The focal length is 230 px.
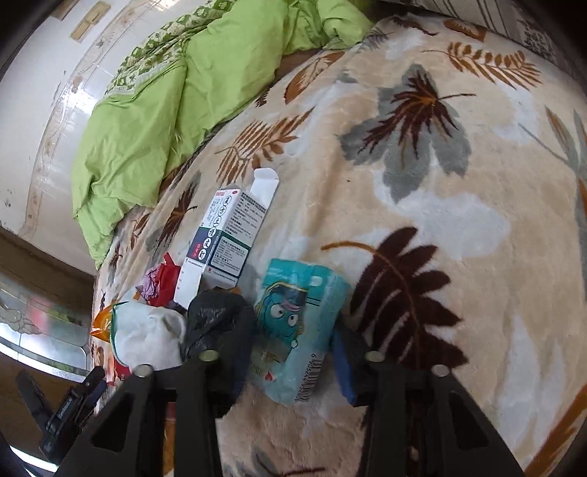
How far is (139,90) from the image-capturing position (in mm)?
337

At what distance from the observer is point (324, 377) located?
10.9 cm

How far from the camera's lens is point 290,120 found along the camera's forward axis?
244 mm

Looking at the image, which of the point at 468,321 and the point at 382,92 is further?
the point at 382,92

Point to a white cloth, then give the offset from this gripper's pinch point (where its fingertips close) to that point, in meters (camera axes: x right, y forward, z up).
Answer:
[146,334], offset (-0.095, -0.009, -0.017)

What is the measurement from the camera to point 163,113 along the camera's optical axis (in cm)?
35.2

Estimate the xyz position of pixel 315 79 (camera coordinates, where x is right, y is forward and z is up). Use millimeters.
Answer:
(39, 265, 262)

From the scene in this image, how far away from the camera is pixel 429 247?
104 millimetres

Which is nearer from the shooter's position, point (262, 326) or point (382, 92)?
point (262, 326)

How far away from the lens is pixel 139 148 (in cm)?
36.5

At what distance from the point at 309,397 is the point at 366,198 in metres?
0.128

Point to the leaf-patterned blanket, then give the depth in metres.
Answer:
(458,220), 0.098 metres

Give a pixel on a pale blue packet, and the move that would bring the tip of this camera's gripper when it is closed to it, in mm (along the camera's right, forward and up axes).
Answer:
[297,330], offset (3, -28, 1)

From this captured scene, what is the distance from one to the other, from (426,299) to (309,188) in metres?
0.113

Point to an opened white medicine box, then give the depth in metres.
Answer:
[227, 231], 0.173 metres

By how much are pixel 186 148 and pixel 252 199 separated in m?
0.359

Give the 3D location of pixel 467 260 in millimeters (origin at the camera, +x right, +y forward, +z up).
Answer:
(90, 88, -3)

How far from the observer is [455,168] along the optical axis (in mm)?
108

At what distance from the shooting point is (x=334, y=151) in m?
0.165

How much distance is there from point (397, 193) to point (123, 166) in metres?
0.529

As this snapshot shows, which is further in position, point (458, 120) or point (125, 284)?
point (125, 284)

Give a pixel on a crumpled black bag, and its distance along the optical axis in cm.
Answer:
(216, 319), 12.3 cm
